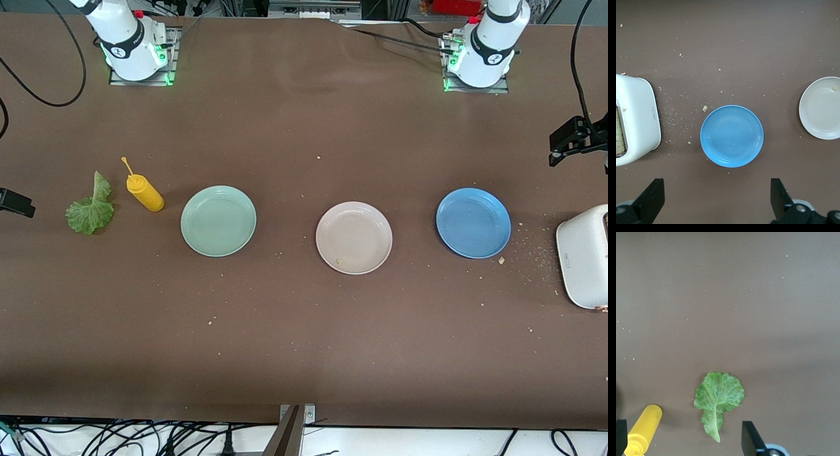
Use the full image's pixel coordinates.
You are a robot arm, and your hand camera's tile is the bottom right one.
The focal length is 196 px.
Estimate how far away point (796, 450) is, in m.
0.514
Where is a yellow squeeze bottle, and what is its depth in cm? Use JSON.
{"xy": [643, 432], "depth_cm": 37.9}
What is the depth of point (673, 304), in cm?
44.8
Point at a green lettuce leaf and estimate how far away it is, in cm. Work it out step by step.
Position in the image: (717, 396)
Opposite edges: (703, 423), (730, 375)
Span in pixels = √((730 − 703)² + (423 − 375)²) = 55 px
True span ≈ 13.9 cm
Distance from the camera = focal length × true span / span in pixels = 196 × 13.9 / 55 = 49.5 cm
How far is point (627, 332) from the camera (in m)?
0.464
